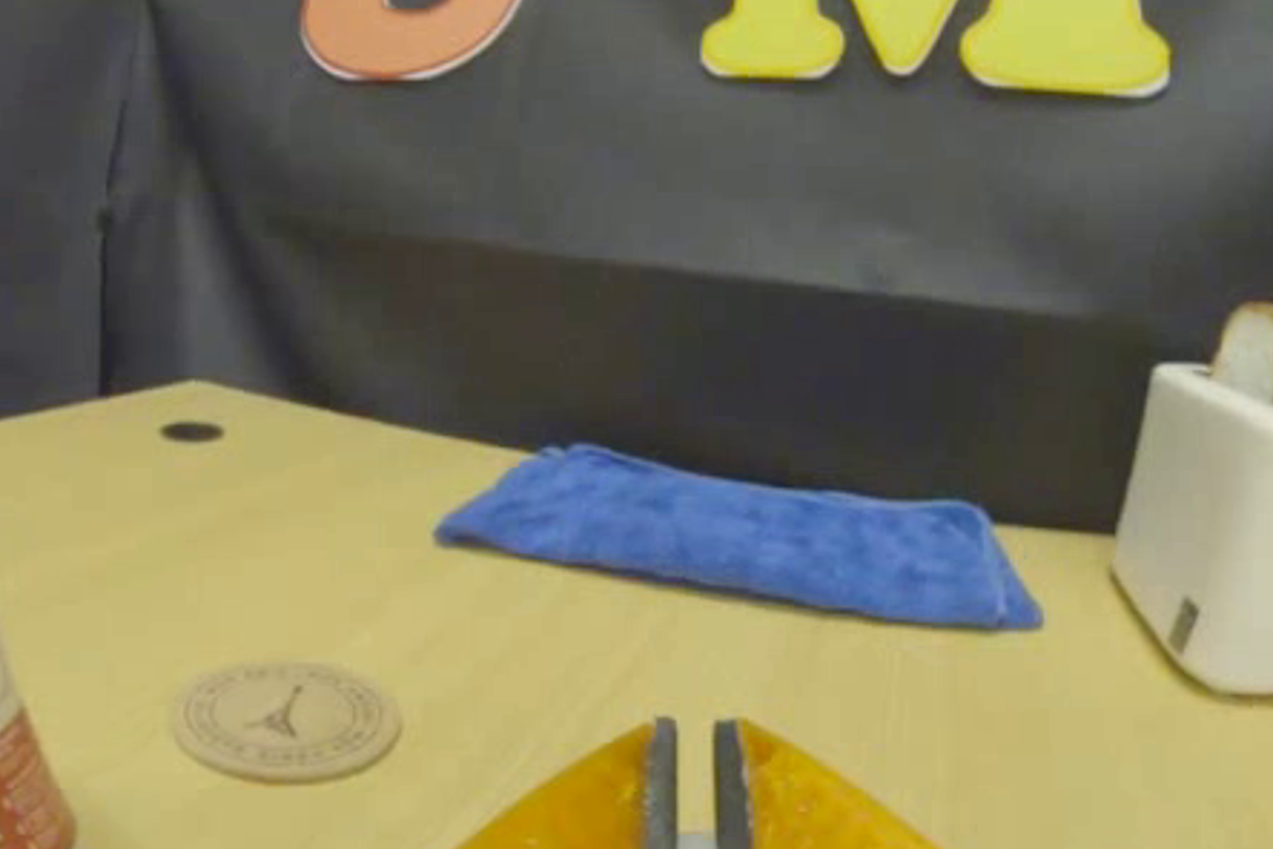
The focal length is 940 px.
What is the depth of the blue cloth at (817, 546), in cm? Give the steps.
Physical span ≈ 34.8 cm
Edge pixels: (477, 494), (1018, 577)
Span in pixels = √((1018 − 477)² + (577 − 494)²) = 547 px
Depth = focal length × physical span ÷ span in pixels = 940 × 34.8 ÷ 547 = 59.8 cm
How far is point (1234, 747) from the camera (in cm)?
35.2
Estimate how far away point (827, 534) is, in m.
0.587
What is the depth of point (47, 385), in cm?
105.4
